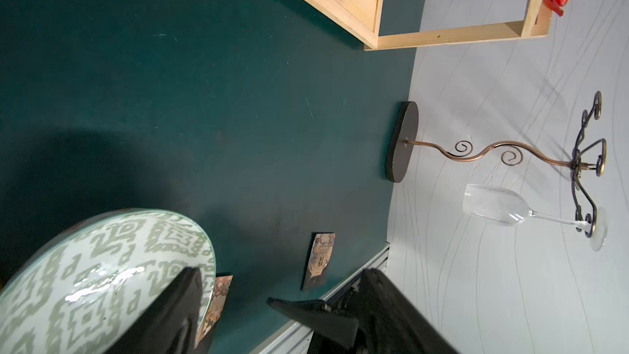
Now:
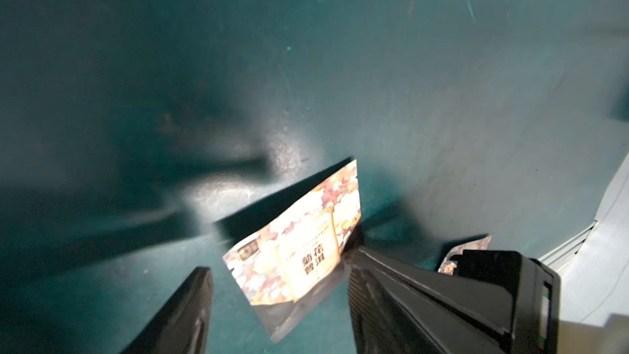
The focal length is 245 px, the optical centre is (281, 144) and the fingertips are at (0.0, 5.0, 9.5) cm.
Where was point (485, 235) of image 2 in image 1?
[332, 232]
